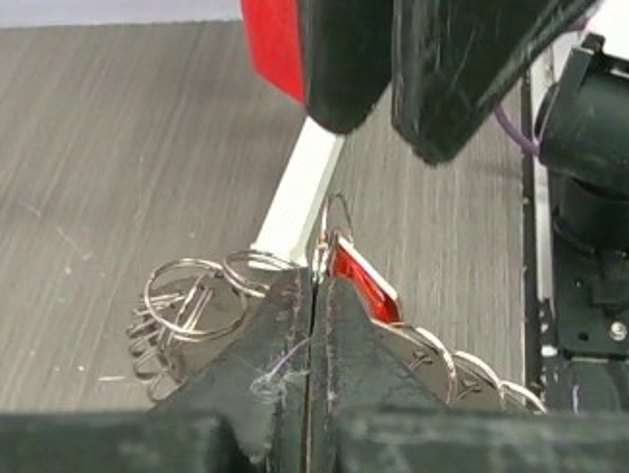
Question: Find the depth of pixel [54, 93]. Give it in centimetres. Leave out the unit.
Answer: 69.8

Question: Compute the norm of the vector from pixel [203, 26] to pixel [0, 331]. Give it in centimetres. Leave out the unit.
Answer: 34.7

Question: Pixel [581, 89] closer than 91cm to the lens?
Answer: yes

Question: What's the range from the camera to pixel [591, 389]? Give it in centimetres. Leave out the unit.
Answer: 44.9

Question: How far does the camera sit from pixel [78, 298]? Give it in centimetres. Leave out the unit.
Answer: 55.0

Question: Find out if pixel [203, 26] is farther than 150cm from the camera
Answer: no

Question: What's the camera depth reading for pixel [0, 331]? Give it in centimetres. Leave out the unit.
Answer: 54.4

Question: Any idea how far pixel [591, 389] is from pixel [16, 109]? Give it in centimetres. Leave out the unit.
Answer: 54.3

